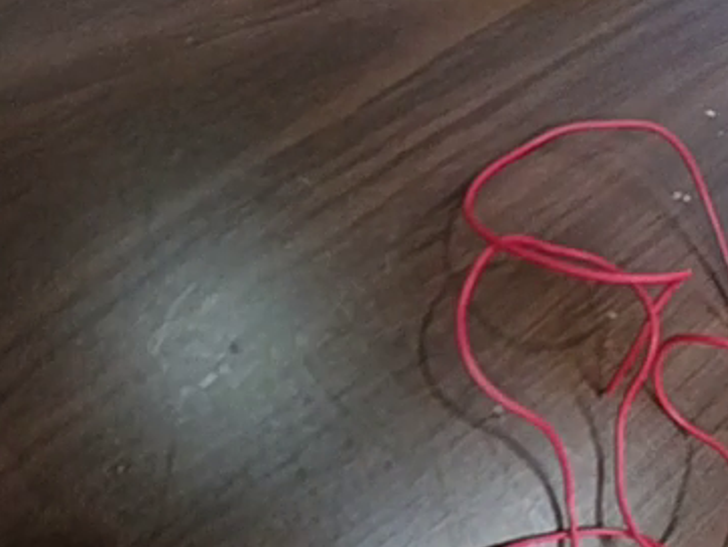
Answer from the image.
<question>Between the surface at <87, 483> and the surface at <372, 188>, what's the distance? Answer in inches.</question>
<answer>3.9 in.</answer>
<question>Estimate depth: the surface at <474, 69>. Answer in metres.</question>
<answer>0.197 m.</answer>
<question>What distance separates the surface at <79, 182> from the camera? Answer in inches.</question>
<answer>5.9 in.</answer>
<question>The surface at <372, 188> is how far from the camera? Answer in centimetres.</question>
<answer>17.4 cm.</answer>
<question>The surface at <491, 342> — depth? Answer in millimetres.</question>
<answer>172 mm.</answer>
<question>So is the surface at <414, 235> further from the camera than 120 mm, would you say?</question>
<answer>Yep.</answer>
